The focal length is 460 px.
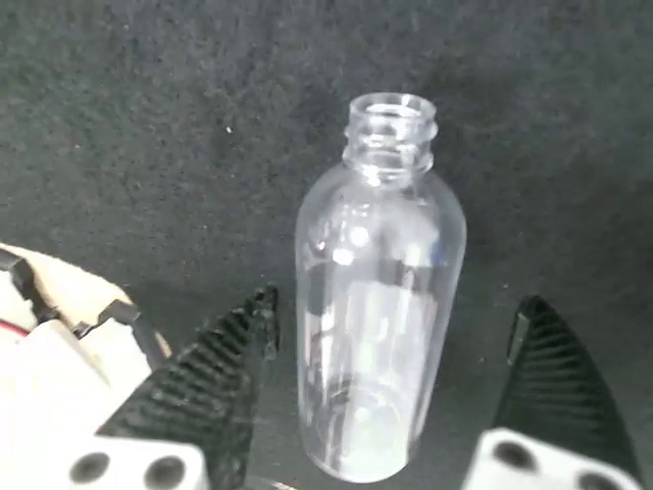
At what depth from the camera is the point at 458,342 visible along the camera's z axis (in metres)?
0.153

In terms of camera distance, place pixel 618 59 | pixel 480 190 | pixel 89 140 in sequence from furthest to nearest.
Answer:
1. pixel 89 140
2. pixel 480 190
3. pixel 618 59

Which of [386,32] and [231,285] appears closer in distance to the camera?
[386,32]

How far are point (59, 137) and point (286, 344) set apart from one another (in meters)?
0.105

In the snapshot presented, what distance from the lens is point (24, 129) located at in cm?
15.3

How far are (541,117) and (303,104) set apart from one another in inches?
2.31

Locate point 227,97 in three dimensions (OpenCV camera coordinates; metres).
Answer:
(-0.026, -0.039, 0.128)

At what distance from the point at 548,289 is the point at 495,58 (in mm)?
67

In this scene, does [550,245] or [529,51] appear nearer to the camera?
[529,51]

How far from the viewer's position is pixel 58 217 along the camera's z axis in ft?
0.560

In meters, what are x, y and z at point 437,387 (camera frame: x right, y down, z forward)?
(0.042, 0.053, 0.167)

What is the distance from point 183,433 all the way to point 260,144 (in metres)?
0.080

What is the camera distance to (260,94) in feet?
0.410

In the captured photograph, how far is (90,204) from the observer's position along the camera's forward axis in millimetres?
163

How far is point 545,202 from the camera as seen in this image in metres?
0.120

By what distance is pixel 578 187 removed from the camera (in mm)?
116

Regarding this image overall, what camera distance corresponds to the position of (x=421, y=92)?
0.114 meters

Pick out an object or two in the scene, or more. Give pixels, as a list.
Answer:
- bare bottle (375, 255)
